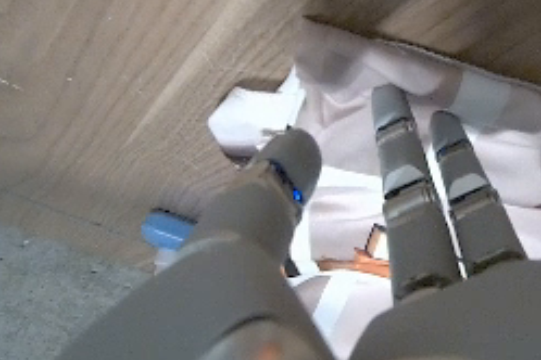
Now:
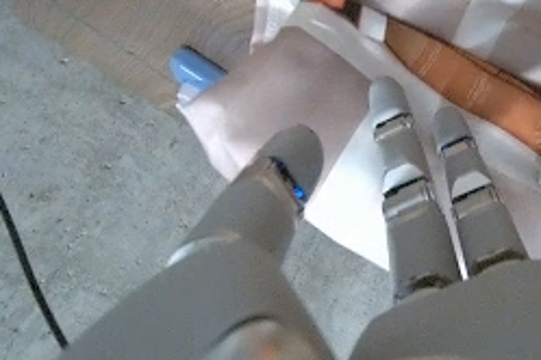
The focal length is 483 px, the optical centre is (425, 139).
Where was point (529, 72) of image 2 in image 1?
moved
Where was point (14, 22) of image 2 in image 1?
out of view
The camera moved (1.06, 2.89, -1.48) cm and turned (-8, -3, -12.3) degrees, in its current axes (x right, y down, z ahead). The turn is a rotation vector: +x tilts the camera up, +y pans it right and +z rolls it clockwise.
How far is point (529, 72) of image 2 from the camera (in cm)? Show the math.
Same point in image 1: it moved, so can't triangulate
Depth: about 20.5 cm
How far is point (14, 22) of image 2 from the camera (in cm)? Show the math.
Same point in image 1: out of view, so can't triangulate
Depth: about 72.1 cm
